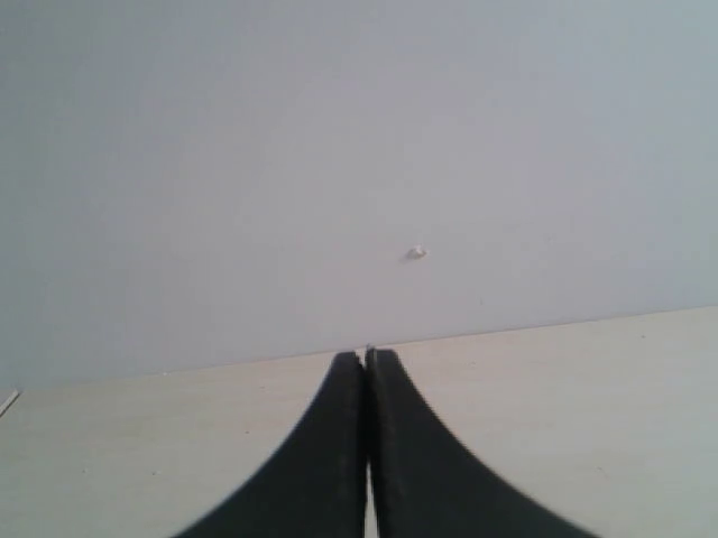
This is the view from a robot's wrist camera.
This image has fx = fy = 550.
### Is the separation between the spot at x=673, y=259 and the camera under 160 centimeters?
yes

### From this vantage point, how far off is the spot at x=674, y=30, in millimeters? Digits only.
635

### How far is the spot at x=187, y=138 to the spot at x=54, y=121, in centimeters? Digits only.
13.7

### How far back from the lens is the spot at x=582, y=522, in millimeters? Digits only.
430

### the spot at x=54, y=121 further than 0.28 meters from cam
yes

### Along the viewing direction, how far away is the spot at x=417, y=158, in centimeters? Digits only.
65.8

